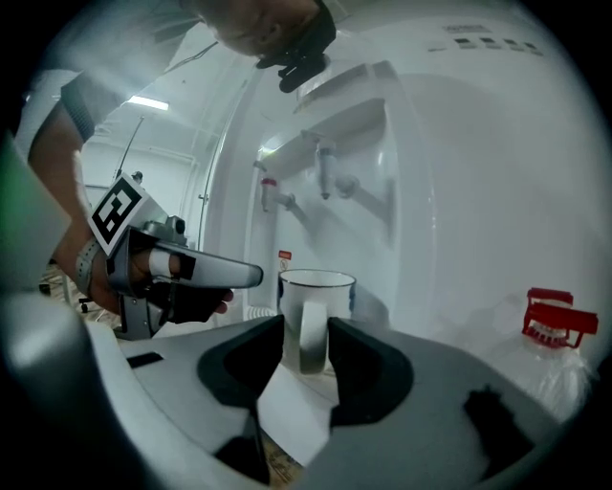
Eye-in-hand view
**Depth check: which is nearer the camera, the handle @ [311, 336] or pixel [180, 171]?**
handle @ [311, 336]

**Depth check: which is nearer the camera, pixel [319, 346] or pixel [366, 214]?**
pixel [319, 346]

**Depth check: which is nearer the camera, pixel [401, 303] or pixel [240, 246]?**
pixel [401, 303]

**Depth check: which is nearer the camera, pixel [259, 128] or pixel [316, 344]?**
pixel [316, 344]

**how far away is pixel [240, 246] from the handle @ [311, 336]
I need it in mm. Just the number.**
713

